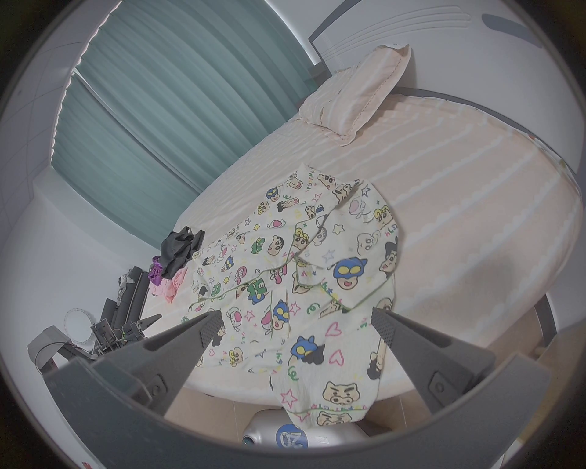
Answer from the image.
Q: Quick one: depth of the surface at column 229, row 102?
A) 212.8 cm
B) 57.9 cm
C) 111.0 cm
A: C)
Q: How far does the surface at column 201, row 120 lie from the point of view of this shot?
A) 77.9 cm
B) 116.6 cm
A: B)
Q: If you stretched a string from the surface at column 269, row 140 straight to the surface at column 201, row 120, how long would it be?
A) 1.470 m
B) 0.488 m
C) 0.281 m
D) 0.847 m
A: D)
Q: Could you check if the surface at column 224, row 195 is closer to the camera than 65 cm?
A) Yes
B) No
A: B)
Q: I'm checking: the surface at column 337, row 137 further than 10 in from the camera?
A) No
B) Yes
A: B)
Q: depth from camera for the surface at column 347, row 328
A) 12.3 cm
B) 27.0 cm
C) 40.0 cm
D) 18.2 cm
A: D)
